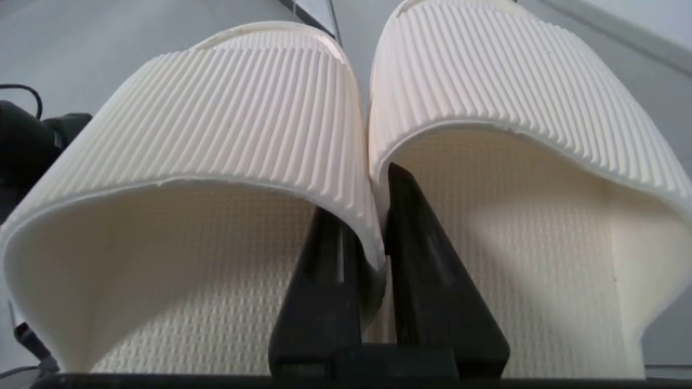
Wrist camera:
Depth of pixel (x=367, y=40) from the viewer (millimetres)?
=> approximately 1126 mm
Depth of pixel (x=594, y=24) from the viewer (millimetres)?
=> approximately 242 mm
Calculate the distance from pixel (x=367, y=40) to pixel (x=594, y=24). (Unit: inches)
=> approximately 38.0 in
